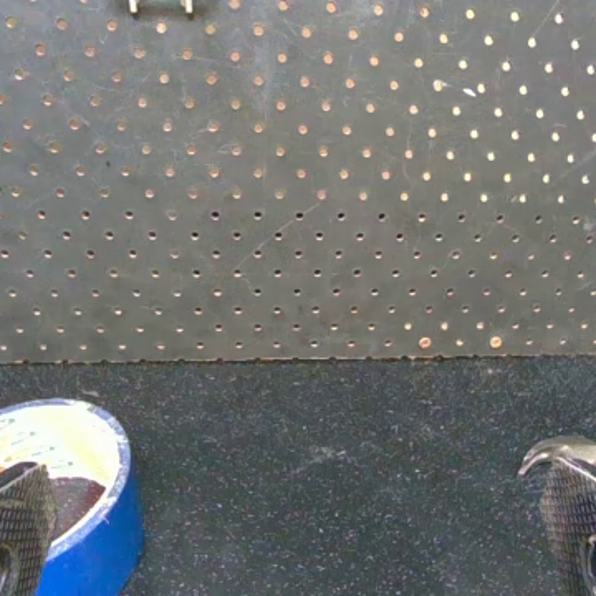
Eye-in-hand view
Depth-wise, along the approach, the tape @ 75,437 lies in front of the fingers by 5 inches.
The sideways correction needed to align the end effector with the tape @ 75,437 is 4 inches left.
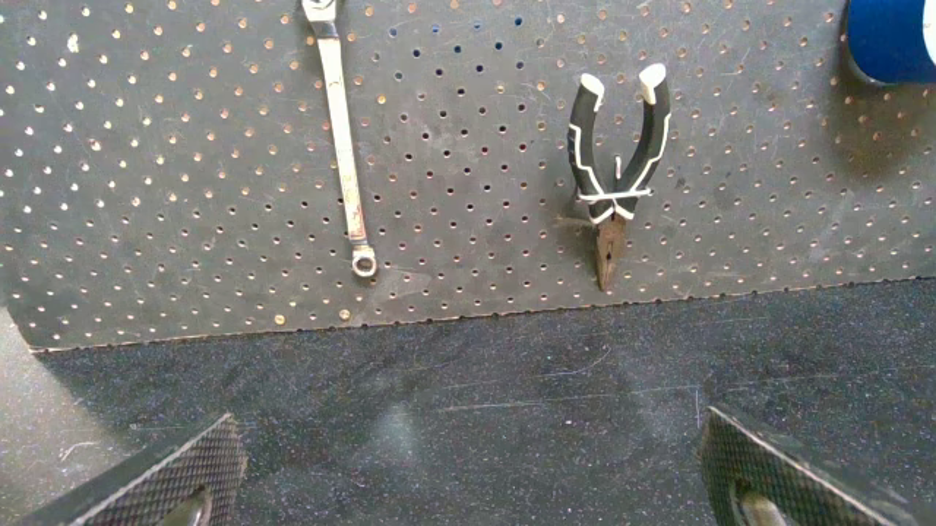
Depth-wise, along the approach, the wrench @ 340,132 lies in front of the fingers by 10 inches.
The sideways correction needed to align the end effector with the wrench @ 340,132 is 4 inches left.
